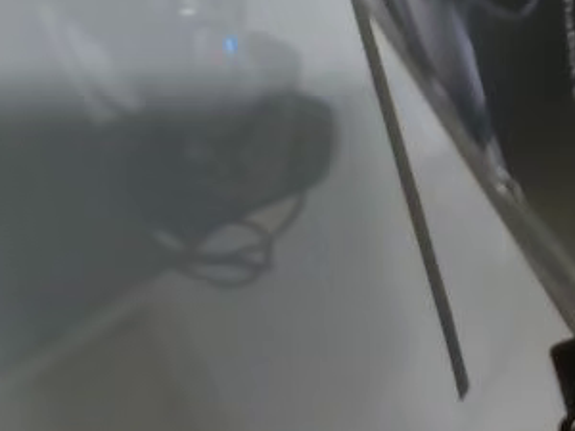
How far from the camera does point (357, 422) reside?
1.252ft

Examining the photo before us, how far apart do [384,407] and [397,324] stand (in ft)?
0.121

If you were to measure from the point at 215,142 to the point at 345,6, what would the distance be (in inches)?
5.28

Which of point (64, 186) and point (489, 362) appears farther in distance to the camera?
point (489, 362)

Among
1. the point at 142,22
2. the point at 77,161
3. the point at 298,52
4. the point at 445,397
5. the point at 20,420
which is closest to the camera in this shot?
the point at 20,420

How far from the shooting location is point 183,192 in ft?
1.008

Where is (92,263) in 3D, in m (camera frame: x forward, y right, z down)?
(0.265, -0.044, 0.011)

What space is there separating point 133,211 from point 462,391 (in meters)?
0.234

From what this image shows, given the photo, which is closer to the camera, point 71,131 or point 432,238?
point 71,131

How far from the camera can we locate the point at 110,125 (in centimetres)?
28.1

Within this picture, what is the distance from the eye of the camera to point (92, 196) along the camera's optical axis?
0.269 meters

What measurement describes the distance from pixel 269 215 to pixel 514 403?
237 mm

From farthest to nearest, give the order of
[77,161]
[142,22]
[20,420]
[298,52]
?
1. [298,52]
2. [142,22]
3. [77,161]
4. [20,420]

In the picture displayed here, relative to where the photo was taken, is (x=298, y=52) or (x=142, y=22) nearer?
(x=142, y=22)

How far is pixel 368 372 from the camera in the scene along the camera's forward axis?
397 mm

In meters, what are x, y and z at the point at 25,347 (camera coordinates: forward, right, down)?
(0.240, -0.053, 0.027)

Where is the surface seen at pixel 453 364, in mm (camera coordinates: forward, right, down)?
(473, 68, 61)

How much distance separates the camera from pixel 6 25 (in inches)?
9.89

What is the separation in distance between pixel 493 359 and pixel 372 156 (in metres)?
0.136

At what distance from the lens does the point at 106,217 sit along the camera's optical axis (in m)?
0.273

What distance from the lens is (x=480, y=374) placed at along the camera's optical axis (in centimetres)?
50.1

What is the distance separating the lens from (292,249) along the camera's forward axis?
0.361 meters

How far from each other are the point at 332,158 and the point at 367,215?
0.102 feet
